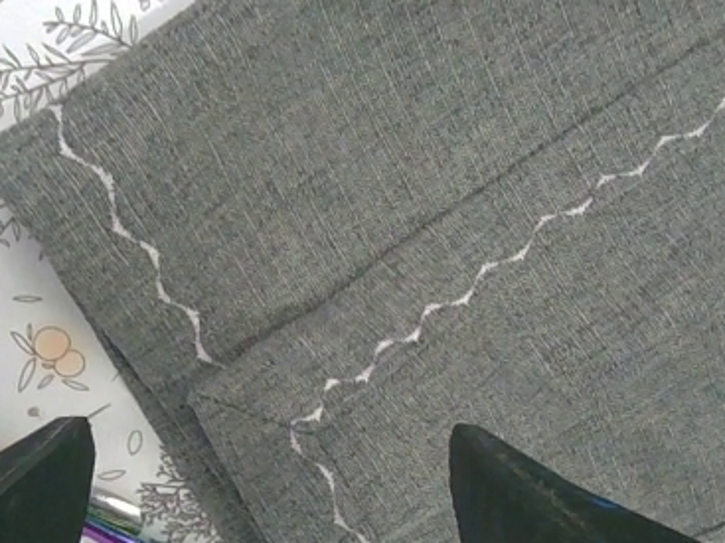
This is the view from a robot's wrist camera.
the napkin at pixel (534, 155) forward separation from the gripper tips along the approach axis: 10.4 cm
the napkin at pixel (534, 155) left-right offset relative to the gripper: 7.6 cm to the right
